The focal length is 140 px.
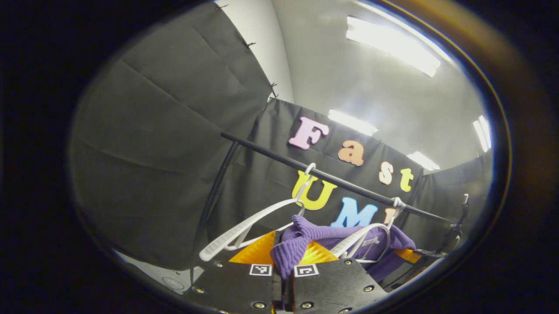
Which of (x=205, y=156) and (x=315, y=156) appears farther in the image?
(x=315, y=156)

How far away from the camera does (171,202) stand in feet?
2.004

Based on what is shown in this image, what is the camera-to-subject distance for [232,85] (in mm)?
820

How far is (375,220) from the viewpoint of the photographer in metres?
0.871

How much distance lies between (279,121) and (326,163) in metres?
0.590

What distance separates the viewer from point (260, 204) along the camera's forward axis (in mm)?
959

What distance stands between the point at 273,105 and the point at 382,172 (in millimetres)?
1299

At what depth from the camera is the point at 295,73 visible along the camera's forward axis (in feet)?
7.782

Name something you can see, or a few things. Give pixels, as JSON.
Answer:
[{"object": "white hanger", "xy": [353, 240]}, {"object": "purple garment", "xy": [305, 237]}, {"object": "empty hanger", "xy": [249, 227]}]

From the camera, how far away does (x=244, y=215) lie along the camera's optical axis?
0.911 m

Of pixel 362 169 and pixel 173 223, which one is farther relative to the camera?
pixel 362 169

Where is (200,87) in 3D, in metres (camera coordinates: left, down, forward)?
(0.459, -0.469, 0.603)

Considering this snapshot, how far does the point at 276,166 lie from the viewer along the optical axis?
108.7 cm

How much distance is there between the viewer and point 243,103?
100.4 centimetres

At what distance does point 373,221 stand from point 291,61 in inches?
119.46

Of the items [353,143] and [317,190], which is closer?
[317,190]

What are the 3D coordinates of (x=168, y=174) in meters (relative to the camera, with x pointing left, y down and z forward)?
(0.620, 0.096, 0.586)

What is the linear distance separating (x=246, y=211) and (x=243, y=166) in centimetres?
38.9
